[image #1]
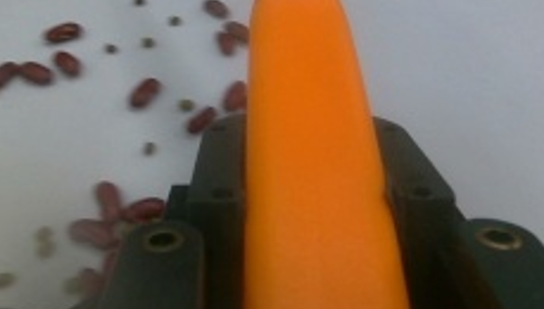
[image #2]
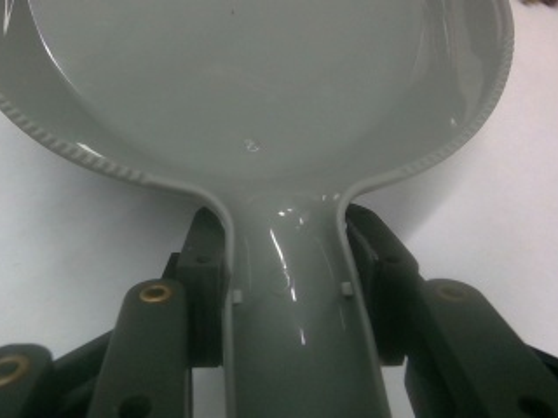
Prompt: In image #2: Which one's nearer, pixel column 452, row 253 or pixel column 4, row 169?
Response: pixel column 4, row 169

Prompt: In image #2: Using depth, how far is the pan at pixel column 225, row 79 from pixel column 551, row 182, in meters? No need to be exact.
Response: ~0.15 m

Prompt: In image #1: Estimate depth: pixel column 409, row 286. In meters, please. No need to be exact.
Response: ~0.08 m

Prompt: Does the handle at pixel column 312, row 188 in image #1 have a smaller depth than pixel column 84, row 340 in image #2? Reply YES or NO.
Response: YES

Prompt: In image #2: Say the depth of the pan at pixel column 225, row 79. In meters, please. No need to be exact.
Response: ~0.14 m

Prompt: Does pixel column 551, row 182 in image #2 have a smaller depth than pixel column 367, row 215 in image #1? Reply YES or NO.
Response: NO

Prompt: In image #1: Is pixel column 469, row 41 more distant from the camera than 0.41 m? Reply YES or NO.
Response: NO

